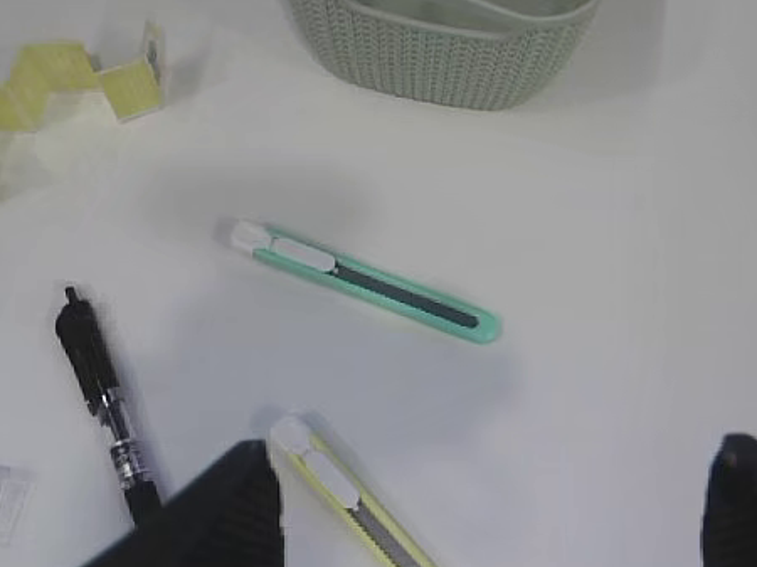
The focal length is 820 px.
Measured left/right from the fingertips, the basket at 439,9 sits 1.6 centimeters to the left.
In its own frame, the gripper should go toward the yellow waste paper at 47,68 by 19.7 centimeters to the left and 0.7 centimeters up.
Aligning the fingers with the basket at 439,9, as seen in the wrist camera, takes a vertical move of 3.5 centimeters up.
